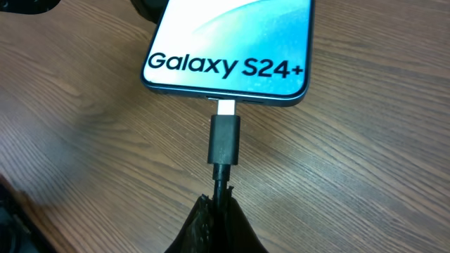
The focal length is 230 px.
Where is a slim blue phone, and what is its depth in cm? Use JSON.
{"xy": [230, 50], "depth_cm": 10.1}
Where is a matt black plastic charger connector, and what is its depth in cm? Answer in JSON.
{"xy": [226, 121], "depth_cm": 9.1}
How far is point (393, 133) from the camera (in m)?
0.273
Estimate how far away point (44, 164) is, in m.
0.388
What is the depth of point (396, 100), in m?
0.283
